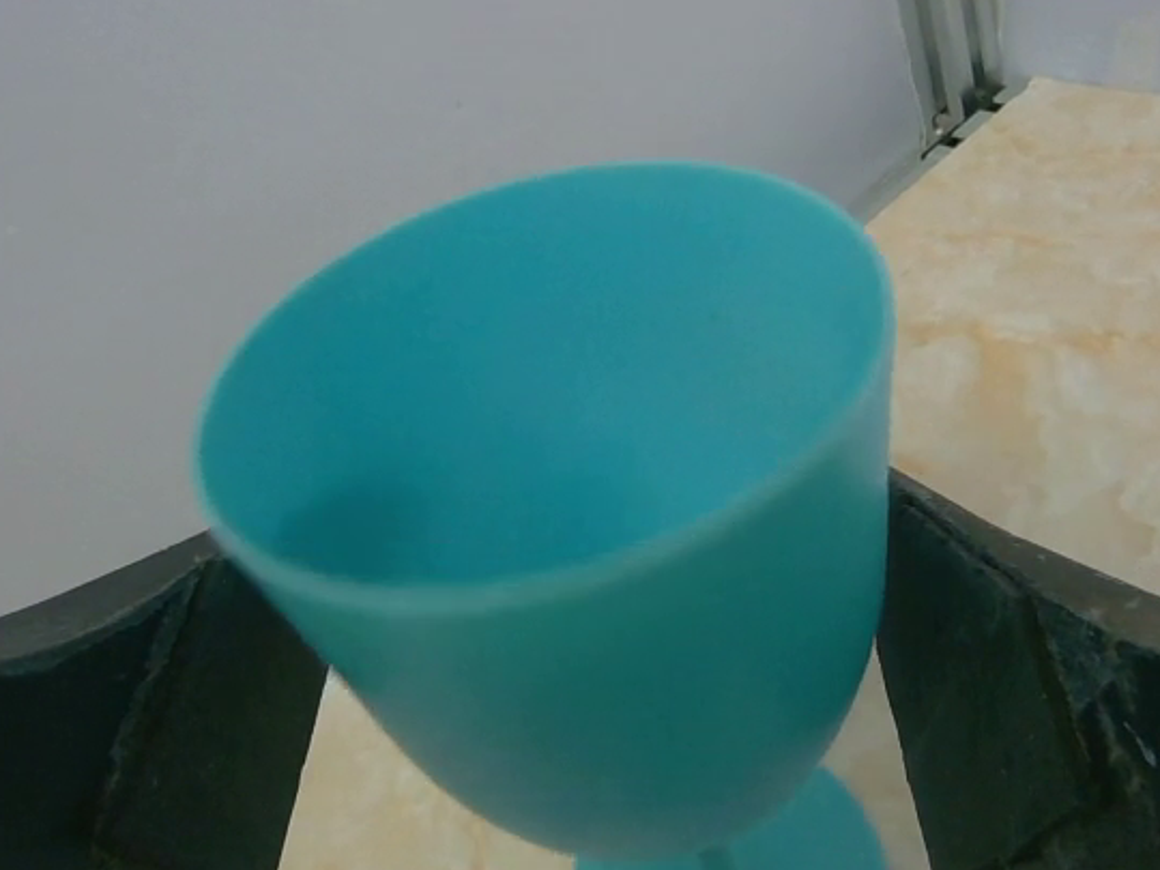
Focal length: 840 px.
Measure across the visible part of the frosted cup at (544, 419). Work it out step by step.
Actual size ≈ 9.1 cm
Edges: (538, 842), (548, 174)
Size in the image = sqrt((548 - 538)^2 + (842 - 174)^2) = 668 px
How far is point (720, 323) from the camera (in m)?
0.129
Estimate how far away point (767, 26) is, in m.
0.371
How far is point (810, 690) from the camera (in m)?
0.092
